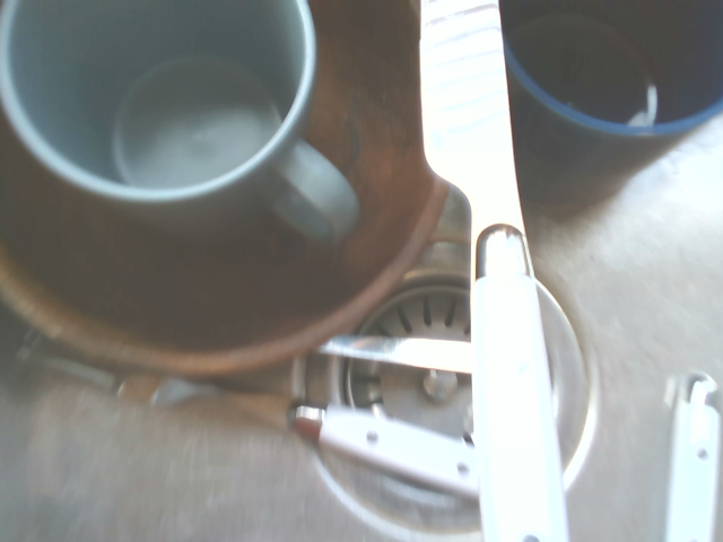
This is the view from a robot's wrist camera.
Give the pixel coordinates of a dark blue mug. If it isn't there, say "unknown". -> (600, 124)
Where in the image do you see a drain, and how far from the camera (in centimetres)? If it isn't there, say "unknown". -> (440, 378), 27.9 cm
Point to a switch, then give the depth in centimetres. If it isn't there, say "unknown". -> unknown
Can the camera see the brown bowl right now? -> Yes.
